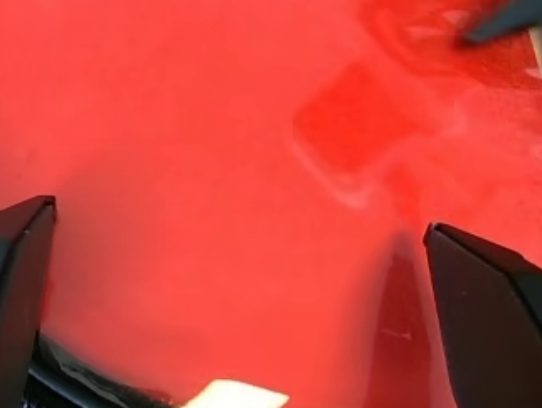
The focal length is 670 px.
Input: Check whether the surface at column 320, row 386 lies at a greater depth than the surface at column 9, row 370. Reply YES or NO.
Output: YES
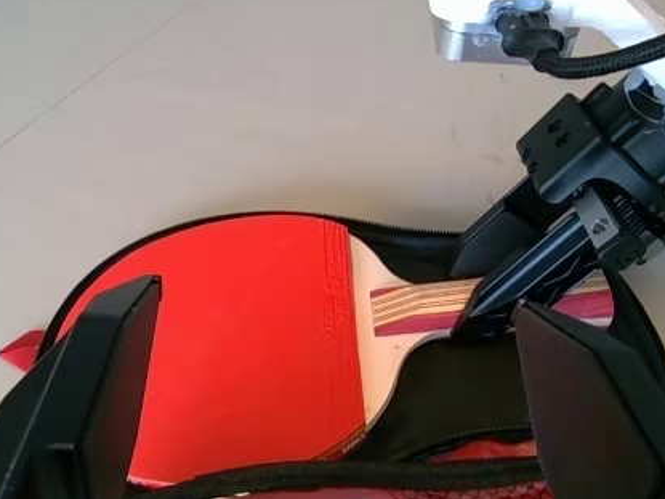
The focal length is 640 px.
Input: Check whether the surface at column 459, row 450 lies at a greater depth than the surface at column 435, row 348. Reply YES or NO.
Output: NO
